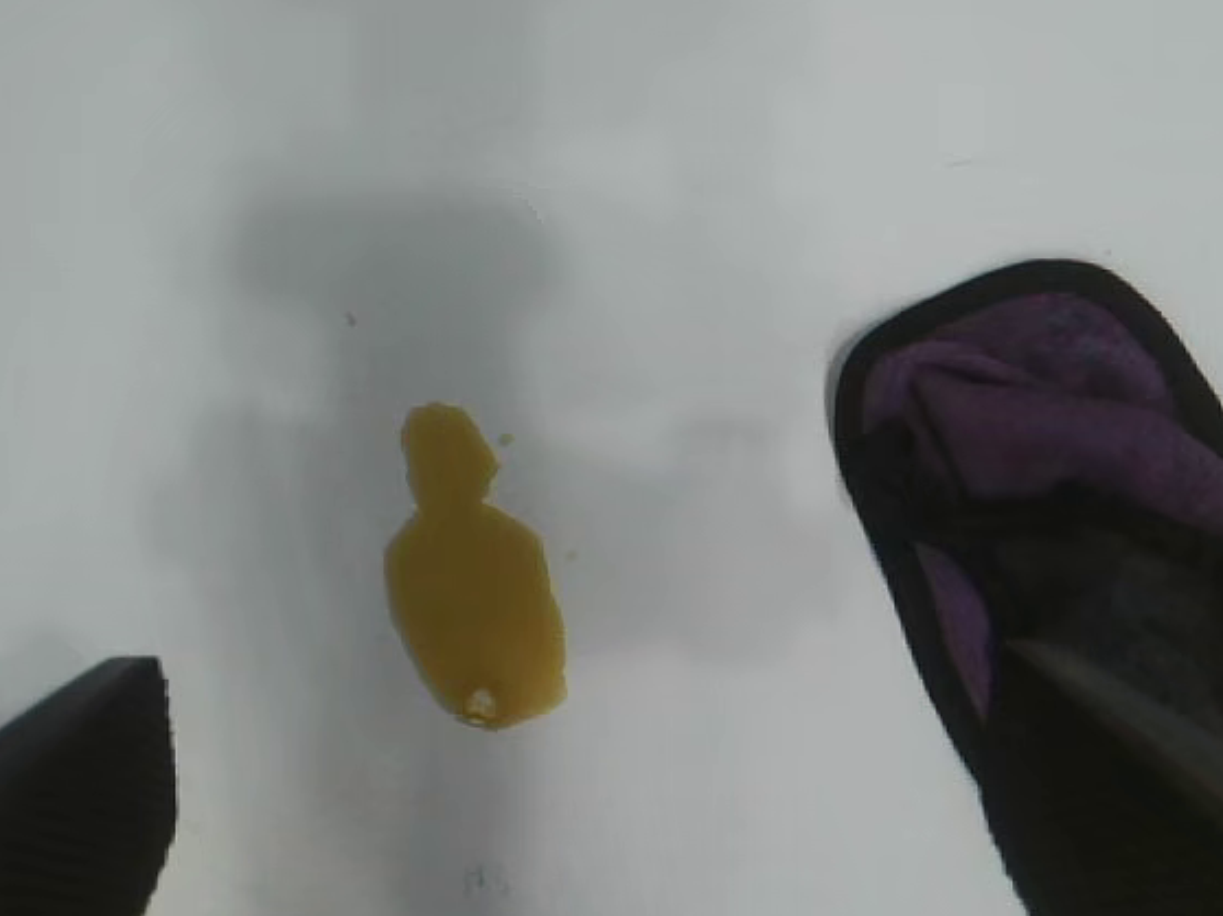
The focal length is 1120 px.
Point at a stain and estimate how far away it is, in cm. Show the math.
Location: (472, 601)
Endpoints: (419, 406), (507, 725)
Apparent span = √((507 - 419)² + (725 - 406)²) = 331 px
True span ≈ 8.8 cm
Distance from the camera = focal length × true span / apparent span = 1120 × 8.8 / 331 = 29.8 cm
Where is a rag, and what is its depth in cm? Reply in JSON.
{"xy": [1053, 513], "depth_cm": 24.4}
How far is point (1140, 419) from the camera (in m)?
0.24
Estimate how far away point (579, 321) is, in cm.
29.6
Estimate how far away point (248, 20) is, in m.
0.34
